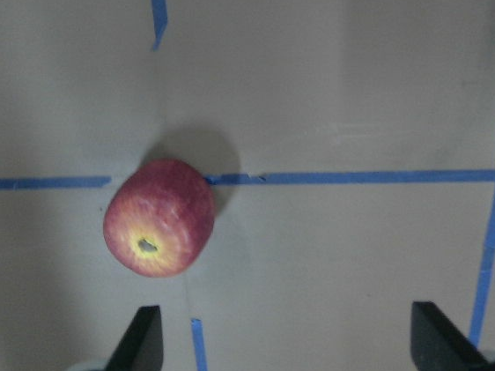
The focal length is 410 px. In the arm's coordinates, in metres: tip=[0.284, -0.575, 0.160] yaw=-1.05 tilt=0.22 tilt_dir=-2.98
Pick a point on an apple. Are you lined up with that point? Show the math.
Apple: pixel (158, 219)
Going straight down, the gripper lands at: (286, 178)
Error right in the picture ~ -0.082 m
Error up in the picture ~ -0.006 m
Picture right, in the arm's axes = (cos(yaw), sin(yaw)) = (cos(-1.05), sin(-1.05)) = (0.498, -0.867)
Picture up, in the arm's axes = (-sin(yaw), cos(yaw)) = (0.867, 0.498)
Move = error right * picture right + error up * picture up = -0.082 * (0.498, -0.867) + (-0.006) * (0.867, 0.498) = (-0.046, 0.068) m
New position = tip + move = (0.284, -0.575) + (-0.046, 0.068) = (0.238, -0.507) m
Length of the move = sqrt((-0.046)**2 + 0.068**2) = 0.082 m
Lined up (within 0.02 m)? 0.082 >= 0.02, so no
